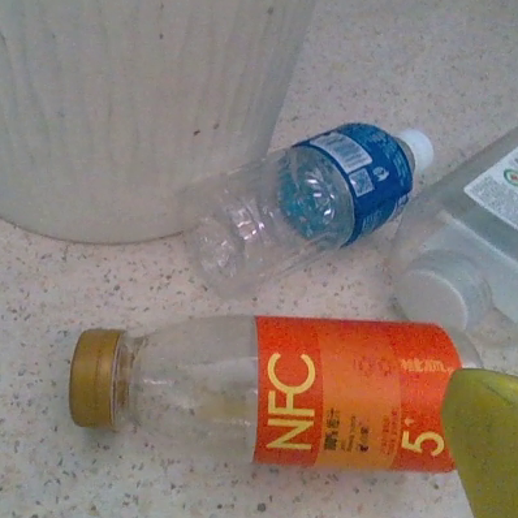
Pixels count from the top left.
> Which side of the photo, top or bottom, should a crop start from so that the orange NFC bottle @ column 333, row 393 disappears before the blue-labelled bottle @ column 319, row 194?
bottom
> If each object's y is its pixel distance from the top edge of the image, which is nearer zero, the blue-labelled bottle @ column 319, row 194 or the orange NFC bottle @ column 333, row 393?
the blue-labelled bottle
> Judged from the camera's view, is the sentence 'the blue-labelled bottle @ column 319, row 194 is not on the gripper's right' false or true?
false
